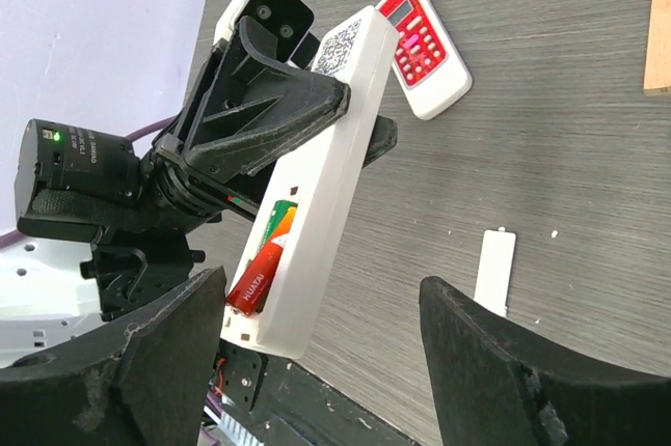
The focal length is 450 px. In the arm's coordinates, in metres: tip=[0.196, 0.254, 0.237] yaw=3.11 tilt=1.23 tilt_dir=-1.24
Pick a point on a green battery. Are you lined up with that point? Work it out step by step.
Green battery: pixel (283, 205)
Where the gripper would land if lowered straight down: (554, 304)
Offset right in the picture ≈ -0.022 m
Offset up in the picture ≈ 0.031 m
Picture right, in the arm's axes = (cos(yaw), sin(yaw)) = (cos(3.11), sin(3.11)) = (-1.000, 0.032)
Picture up, in the arm's axes = (-sin(yaw), cos(yaw)) = (-0.032, -1.000)
Move = offset right × picture right + offset up × picture up = -0.022 × (-1.000, 0.032) + 0.031 × (-0.032, -1.000) = (0.021, -0.032) m
New position = tip + move = (0.196, 0.254) + (0.021, -0.032) = (0.217, 0.222) m
Distance to move = √(0.021² + (-0.032)²) = 0.038 m
Lined up (within 0.02 m)? 0.038 ≥ 0.02, so no
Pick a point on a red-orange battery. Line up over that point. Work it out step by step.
Red-orange battery: pixel (248, 289)
Where the gripper would land if lowered straight down: (554, 304)
Offset right in the picture ≈ -0.022 m
Offset up in the picture ≈ -0.002 m
Picture right, in the arm's axes = (cos(yaw), sin(yaw)) = (cos(3.11), sin(3.11)) = (-1.000, 0.032)
Picture up, in the arm's axes = (-sin(yaw), cos(yaw)) = (-0.032, -1.000)
Move = offset right × picture right + offset up × picture up = -0.022 × (-1.000, 0.032) + (-0.002) × (-0.032, -1.000) = (0.022, 0.001) m
New position = tip + move = (0.196, 0.254) + (0.022, 0.001) = (0.218, 0.255) m
Distance to move = √(0.022² + 0.001²) = 0.022 m
Lined up before moving (within 0.02 m)? 0.022 ≥ 0.02, so no
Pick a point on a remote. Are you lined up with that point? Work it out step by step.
Remote: pixel (429, 68)
Where the gripper would land if lowered straight down: (554, 304)
Offset right in the picture ≈ -0.074 m
Offset up in the picture ≈ 0.197 m
Picture right, in the arm's axes = (cos(yaw), sin(yaw)) = (cos(3.11), sin(3.11)) = (-1.000, 0.032)
Picture up, in the arm's axes = (-sin(yaw), cos(yaw)) = (-0.032, -1.000)
Move = offset right × picture right + offset up × picture up = -0.074 × (-1.000, 0.032) + 0.197 × (-0.032, -1.000) = (0.068, -0.199) m
New position = tip + move = (0.196, 0.254) + (0.068, -0.199) = (0.264, 0.055) m
Distance to move = √(0.068² + (-0.199)²) = 0.210 m
Lined up (within 0.02 m)? 0.210 ≥ 0.02, so no
